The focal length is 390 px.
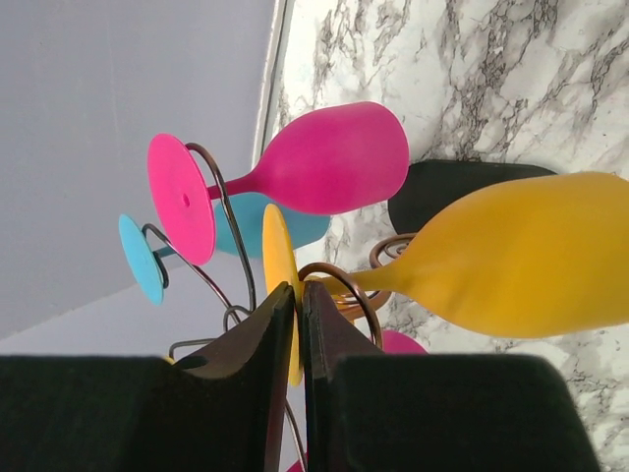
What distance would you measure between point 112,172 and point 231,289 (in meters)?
0.29

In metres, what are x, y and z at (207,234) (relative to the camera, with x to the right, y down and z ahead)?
(-0.060, -0.004, 0.208)

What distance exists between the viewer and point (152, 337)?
0.62 m

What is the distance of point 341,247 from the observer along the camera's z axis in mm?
625

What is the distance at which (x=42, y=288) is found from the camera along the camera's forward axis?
575mm

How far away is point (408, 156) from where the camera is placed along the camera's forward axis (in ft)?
0.95

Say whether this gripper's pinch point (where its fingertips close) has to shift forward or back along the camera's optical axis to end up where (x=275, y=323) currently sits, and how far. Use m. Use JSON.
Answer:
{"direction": "back", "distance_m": 0.045}

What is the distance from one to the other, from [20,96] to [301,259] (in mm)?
458

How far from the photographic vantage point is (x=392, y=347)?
12.74 inches

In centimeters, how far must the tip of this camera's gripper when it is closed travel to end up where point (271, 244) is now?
2.6

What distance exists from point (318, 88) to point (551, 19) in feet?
0.99

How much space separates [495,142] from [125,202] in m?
0.53

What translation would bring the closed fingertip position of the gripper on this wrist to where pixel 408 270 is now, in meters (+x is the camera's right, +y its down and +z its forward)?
(0.048, -0.005, 0.023)

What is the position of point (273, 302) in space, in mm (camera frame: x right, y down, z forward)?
(-13, 18, 116)

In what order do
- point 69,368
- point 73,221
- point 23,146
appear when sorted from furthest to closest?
point 73,221 > point 23,146 > point 69,368

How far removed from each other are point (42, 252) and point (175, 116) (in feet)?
0.89

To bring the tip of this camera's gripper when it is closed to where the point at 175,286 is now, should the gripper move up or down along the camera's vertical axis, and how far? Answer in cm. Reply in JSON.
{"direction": "down", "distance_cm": 6.6}

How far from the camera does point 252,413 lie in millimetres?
71

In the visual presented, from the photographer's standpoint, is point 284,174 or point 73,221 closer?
point 284,174

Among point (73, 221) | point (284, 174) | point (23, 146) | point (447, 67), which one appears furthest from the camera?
point (73, 221)

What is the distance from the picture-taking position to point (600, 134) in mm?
342

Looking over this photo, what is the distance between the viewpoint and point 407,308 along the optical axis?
1.853 feet

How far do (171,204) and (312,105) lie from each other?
39.9cm

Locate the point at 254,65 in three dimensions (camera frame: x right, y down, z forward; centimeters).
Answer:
(-10.2, -28.0, 61.2)

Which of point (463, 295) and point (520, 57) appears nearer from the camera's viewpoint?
point (463, 295)

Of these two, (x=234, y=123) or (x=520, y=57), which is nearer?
(x=520, y=57)

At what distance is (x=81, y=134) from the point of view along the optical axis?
1.617 ft
